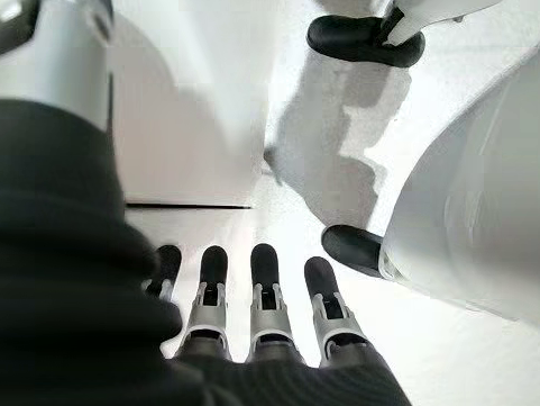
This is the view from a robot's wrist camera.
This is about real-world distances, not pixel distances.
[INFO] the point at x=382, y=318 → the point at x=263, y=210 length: 26.1cm
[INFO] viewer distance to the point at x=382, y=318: 56.9cm
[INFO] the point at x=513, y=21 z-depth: 59.3cm
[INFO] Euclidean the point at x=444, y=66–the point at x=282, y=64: 25.7cm
